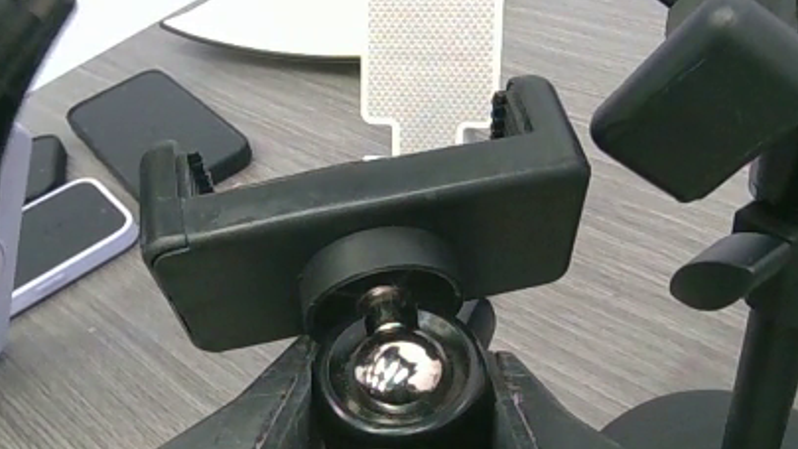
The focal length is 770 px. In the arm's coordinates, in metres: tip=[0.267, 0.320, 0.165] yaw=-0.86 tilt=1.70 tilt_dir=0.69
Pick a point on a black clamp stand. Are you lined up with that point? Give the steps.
Black clamp stand: pixel (745, 83)
Where the gripper would land if lowered straight down: (404, 371)
Gap right in the image ~ 0.061 m
Gap up in the image ~ 0.011 m
Image right, in the arm's axes = (cos(yaw), sin(yaw)) = (cos(-0.86), sin(-0.86)) = (0.652, -0.758)
Image up, in the arm's axes = (-sin(yaw), cos(yaw)) = (0.758, 0.652)
Move = gap right * image right + gap up * image up = 0.061 * (0.652, -0.758) + 0.011 * (0.758, 0.652) = (0.048, -0.039) m
New position = tip + move = (0.267, 0.320) + (0.048, -0.039) = (0.315, 0.281) m
Length of the move = sqrt(0.048**2 + (-0.039)**2) = 0.062 m
Lined up (within 0.02 m)? 0.062 >= 0.02, so no
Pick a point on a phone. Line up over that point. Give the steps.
Phone: pixel (146, 111)
Where the gripper would land if lowered straight down: (404, 371)
Gap right in the image ~ -0.205 m
Gap up in the image ~ 0.357 m
Image right, in the arm's axes = (cos(yaw), sin(yaw)) = (cos(-0.86), sin(-0.86)) = (0.652, -0.758)
Image up, in the arm's axes = (-sin(yaw), cos(yaw)) = (0.758, 0.652)
Move = gap right * image right + gap up * image up = -0.205 * (0.652, -0.758) + 0.357 * (0.758, 0.652) = (0.137, 0.388) m
New position = tip + move = (0.267, 0.320) + (0.137, 0.388) = (0.404, 0.708) m
Length of the move = sqrt(0.137**2 + 0.388**2) = 0.411 m
Lined up already (within 0.02 m)? 0.411 >= 0.02, so no
